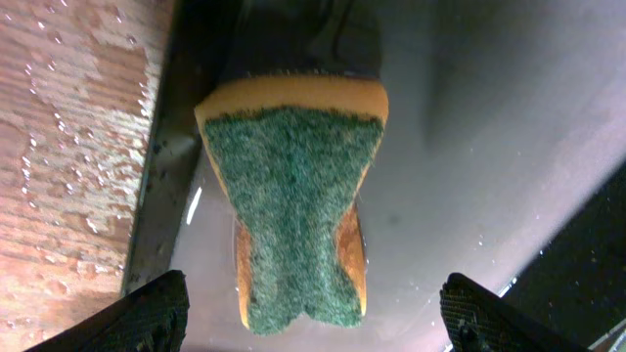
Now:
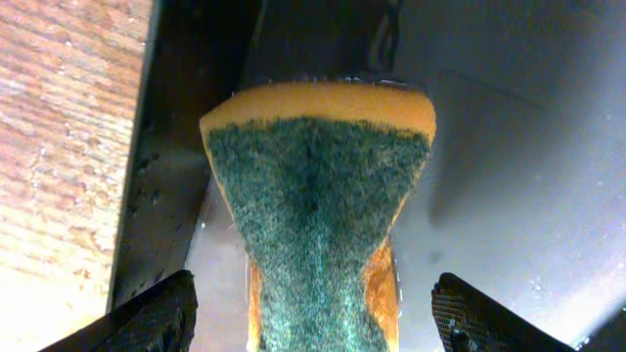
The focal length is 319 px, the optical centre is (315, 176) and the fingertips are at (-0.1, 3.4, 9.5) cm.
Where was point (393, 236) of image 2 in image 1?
[358, 200]
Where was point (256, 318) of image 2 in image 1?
[246, 278]
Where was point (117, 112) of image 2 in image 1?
[108, 104]
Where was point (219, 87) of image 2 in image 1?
[206, 79]
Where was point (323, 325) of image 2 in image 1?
[303, 280]
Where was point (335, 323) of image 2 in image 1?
[313, 276]
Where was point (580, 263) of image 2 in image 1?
[509, 219]
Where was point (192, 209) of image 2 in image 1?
[183, 187]
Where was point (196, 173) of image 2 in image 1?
[186, 155]
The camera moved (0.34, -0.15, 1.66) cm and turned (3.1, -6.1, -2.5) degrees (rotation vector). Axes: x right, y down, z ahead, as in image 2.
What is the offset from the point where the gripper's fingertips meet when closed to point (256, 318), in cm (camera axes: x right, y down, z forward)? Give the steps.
Match in image 1: (246, 278)
Lens distortion: small
With the camera's turn undone = (246, 278) rotated by (-3.1, 6.1, 2.5) degrees = (275, 293)
Shift in y = 293 - 318 = -25 px
Pixels from centre = 293 - 176 = 117 px
Depth = (focal length · move down - pixels from centre · move ahead) / shift = (319 · (-0.15) - 117 · 1.66) / (-25) = (-47.85 - 194.22) / (-25) = -242.07 / (-25) = 9.7 cm
Right of the camera = (x - centre x) · depth / focal length = (256 - 315) · 9.7 / 319 = -1.8 cm
Down from the camera = (y - centre y) · depth / focal length = (318 - 176) · 9.7 / 319 = 4.3 cm
Offset = (right, down, depth) - fingertips = (-1.8, 4.3, 9.7) - (-0.1, 3.4, 9.5) = (-1.7, 0.9, 0.2) cm
Would the fingertips close on that exact spot? yes
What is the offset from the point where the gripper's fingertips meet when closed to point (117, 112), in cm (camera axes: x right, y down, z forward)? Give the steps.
Match in image 1: (108, 104)
Lens distortion: small
With the camera's turn undone = (108, 104) rotated by (-3.1, 6.1, 2.5) degrees = (158, 118)
Shift in x = 158 - 117 = 41 px
Pixels from centre = 158 - 315 = -157 px
Depth = (focal length · move right - pixels from centre · move ahead) / shift = (319 · 0.34 - (-157) · 1.66) / 41 = (108.46 - (-260.62)) / 41 = 369.08 / 41 = 9.0 cm
Right of the camera = (x - centre x) · depth / focal length = (117 - 315) · 9.0 / 319 = -5.6 cm
Down from the camera = (y - centre y) · depth / focal length = (112 - 176) · 9.0 / 319 = -1.8 cm
Offset = (right, down, depth) - fingertips = (-5.6, -1.8, 9.0) - (-0.1, 3.4, 9.5) = (-5.5, -5.2, -0.5) cm
Would the fingertips close on that exact spot? no
